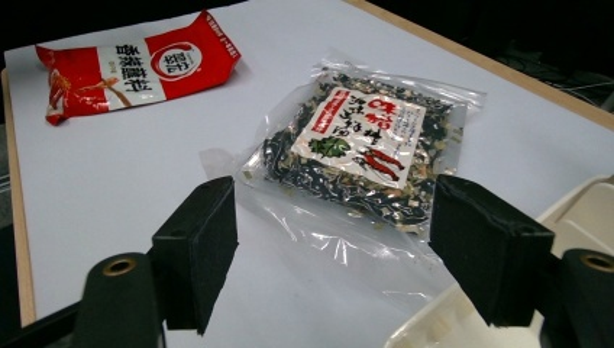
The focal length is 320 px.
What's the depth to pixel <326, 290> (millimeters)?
208 millimeters.
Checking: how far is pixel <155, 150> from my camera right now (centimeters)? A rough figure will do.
30 centimeters.
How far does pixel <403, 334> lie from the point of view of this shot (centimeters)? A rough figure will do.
14 centimeters.
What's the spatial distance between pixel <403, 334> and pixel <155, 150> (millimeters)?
259 millimeters.
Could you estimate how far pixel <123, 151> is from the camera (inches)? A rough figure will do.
12 inches.
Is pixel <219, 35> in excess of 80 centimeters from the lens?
No.
